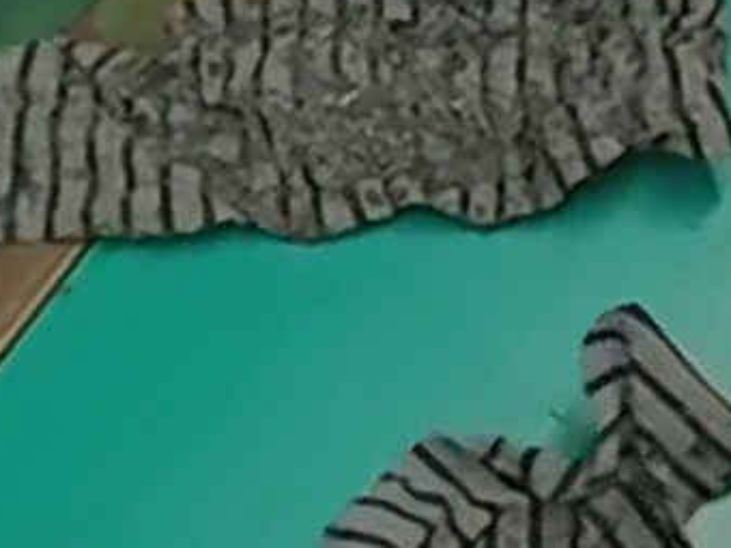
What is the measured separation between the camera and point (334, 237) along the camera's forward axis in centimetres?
43.3

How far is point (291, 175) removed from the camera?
17.20 inches

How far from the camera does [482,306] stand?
0.444 m

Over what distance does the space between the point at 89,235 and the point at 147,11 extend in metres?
0.076

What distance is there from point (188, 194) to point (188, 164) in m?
0.010

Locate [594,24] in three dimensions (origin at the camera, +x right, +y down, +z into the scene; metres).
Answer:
(0.066, -0.072, 0.439)

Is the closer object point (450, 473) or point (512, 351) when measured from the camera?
point (450, 473)

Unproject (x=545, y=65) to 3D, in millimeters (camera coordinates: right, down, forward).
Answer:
(51, -59, 433)

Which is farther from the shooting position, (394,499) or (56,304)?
(56,304)

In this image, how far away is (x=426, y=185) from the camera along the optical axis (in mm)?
432

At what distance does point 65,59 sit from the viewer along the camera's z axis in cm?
45.9

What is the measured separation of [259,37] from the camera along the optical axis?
17.81 inches

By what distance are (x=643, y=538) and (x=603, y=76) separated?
0.422 feet

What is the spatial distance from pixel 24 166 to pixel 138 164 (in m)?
0.034

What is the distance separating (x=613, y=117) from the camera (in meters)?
0.418

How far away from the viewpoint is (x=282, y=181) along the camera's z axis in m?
0.438

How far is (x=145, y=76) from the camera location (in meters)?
0.449

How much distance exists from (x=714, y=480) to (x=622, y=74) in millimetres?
116

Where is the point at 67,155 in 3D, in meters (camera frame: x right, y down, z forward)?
(-0.084, -0.034, 0.445)

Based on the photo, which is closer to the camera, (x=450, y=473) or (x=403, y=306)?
(x=450, y=473)

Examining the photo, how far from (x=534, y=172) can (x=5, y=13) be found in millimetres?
184
